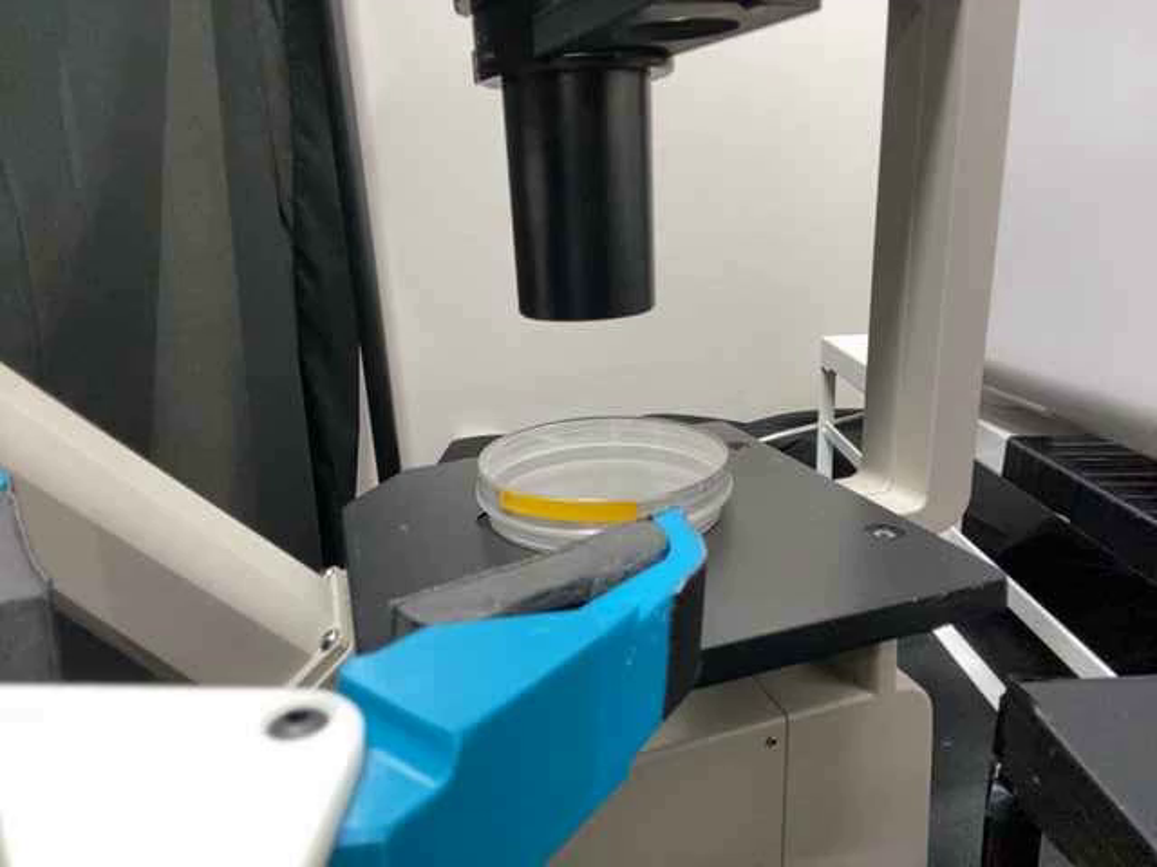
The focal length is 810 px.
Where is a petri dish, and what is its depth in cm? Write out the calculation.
Location: (561, 479)
Edges: (476, 495), (727, 465)
Span in the image = √((727 - 476)² + (495 - 465)²) = 253 px
Physical span ≈ 8.5 cm
Depth = focal length × physical span / span in the image = 810 × 8.5 / 253 = 27.2 cm
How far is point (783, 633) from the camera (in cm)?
21.1
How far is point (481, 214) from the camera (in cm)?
87.4
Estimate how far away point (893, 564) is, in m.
0.237
